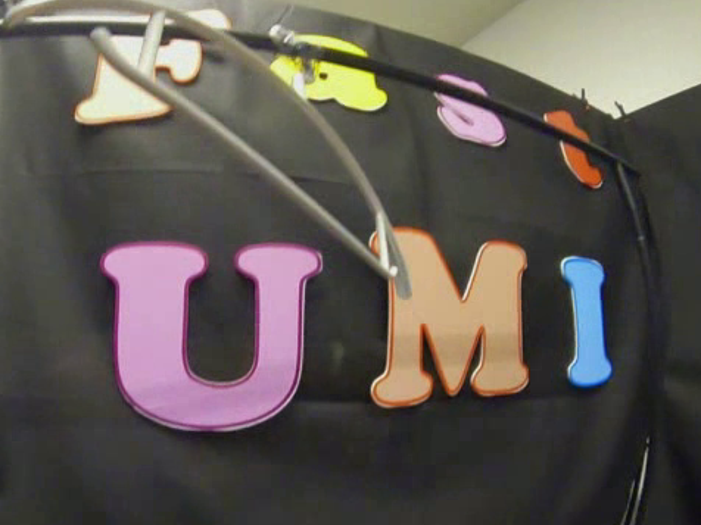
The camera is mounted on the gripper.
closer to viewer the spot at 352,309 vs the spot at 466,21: The spot at 352,309.
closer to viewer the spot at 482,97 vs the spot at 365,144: The spot at 482,97.
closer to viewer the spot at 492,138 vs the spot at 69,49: The spot at 69,49.
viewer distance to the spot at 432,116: 87.4cm.
